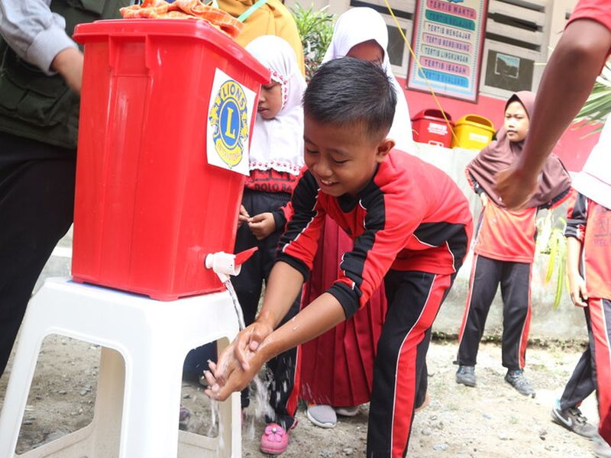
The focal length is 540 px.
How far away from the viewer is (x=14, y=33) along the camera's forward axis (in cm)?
129

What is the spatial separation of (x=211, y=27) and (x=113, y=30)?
0.23 m

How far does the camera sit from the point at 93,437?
5.24ft

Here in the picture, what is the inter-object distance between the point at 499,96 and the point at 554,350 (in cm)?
306

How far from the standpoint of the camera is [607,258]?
7.10ft

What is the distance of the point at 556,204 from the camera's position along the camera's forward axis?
3283 millimetres

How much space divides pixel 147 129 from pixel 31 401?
4.66 feet

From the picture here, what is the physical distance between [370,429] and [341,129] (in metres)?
0.99

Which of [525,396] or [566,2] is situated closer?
[525,396]

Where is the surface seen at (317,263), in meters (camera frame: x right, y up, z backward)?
(0.05, -0.15, -2.26)

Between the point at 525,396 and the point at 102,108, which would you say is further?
the point at 525,396

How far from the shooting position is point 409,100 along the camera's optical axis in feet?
18.2

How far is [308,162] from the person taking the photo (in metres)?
1.44

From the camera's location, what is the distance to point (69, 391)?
2.23 metres

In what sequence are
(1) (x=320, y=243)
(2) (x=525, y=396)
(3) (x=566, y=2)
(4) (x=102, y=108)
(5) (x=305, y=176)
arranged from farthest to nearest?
(3) (x=566, y=2) > (2) (x=525, y=396) > (1) (x=320, y=243) > (5) (x=305, y=176) > (4) (x=102, y=108)

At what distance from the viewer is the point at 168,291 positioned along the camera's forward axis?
1.25 m

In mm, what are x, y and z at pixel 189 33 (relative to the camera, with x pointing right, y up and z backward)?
(-258, 432, -1188)

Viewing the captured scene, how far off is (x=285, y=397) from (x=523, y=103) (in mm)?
2279

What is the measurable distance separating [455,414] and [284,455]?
40.5 inches

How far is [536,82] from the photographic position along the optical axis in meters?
6.05

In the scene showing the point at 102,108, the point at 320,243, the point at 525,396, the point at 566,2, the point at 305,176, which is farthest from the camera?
the point at 566,2

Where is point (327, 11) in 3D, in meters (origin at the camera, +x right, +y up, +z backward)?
(0.21, 2.09, -5.14)
